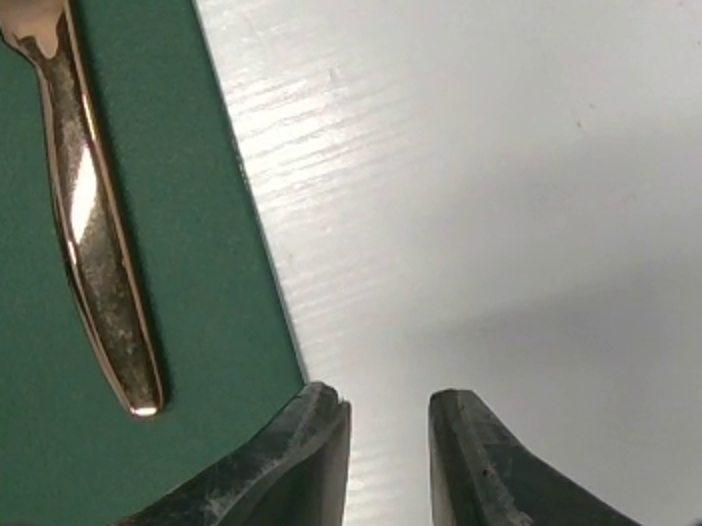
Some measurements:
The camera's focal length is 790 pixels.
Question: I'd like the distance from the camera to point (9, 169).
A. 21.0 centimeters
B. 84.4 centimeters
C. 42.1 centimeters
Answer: A

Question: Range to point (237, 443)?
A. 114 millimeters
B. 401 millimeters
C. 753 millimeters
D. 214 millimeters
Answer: D

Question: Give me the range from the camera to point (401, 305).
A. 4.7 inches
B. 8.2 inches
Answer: B

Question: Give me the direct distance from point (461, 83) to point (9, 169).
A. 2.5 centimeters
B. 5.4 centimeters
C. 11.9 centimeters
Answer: C

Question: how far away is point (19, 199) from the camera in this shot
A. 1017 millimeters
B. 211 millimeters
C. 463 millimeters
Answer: B

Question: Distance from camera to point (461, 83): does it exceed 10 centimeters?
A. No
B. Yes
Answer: B

